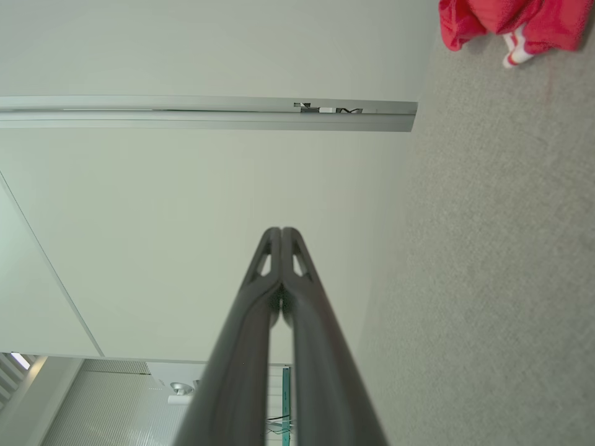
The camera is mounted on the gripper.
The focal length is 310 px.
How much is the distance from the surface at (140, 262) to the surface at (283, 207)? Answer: about 49.8cm
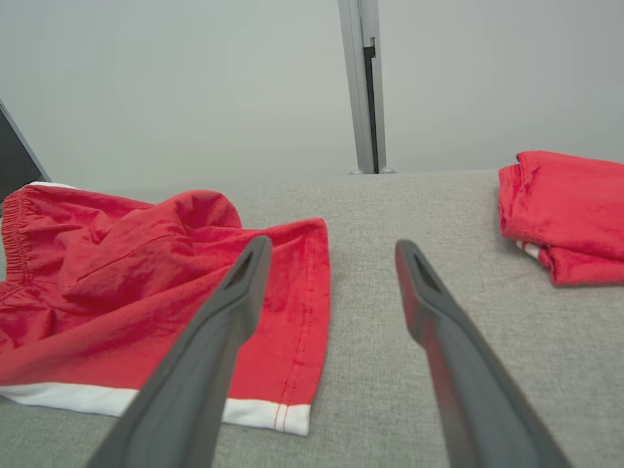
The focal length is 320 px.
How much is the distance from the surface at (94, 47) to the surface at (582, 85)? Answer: about 100.8cm
